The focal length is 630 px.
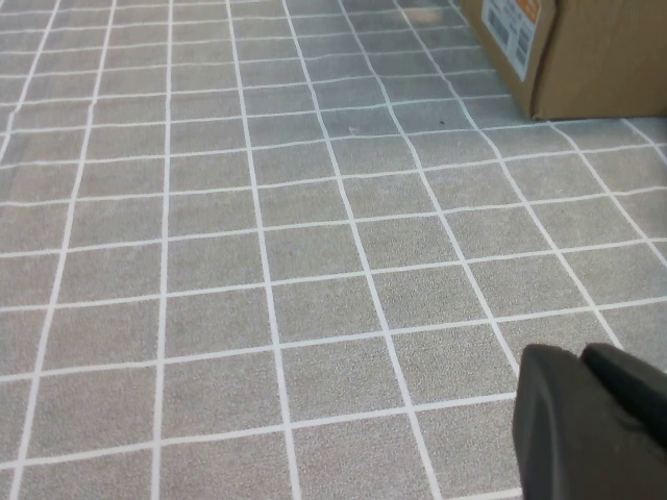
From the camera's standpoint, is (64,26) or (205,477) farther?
(64,26)

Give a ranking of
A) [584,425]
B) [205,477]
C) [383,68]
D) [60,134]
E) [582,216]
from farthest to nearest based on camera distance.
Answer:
1. [383,68]
2. [60,134]
3. [582,216]
4. [205,477]
5. [584,425]

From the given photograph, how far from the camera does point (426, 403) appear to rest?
25.0 centimetres

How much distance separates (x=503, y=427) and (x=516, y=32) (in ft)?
0.907

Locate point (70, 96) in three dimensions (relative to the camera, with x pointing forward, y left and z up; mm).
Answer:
(427, 174, 113)

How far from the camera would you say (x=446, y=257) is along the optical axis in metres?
0.313

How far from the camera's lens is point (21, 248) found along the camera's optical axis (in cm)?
31.5

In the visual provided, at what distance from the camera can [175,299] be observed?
29.1cm

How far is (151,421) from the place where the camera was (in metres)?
0.244

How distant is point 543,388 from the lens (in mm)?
94

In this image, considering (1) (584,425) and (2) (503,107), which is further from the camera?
(2) (503,107)

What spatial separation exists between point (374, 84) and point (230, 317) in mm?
231

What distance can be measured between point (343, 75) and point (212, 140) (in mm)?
119

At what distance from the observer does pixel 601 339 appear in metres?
0.276

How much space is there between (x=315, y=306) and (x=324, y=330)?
0.015 m

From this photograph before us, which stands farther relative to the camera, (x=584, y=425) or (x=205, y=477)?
(x=205, y=477)

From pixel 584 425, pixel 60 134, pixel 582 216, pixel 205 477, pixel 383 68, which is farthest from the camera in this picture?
pixel 383 68

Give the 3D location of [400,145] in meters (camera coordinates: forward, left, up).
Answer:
(0.387, -0.043, 0.073)

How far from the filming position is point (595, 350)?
10.6 centimetres

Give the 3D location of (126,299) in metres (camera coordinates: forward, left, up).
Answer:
(0.291, 0.093, -0.016)

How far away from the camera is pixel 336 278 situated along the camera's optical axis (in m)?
0.301

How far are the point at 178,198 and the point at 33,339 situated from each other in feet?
0.358

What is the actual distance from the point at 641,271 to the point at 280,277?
173 millimetres
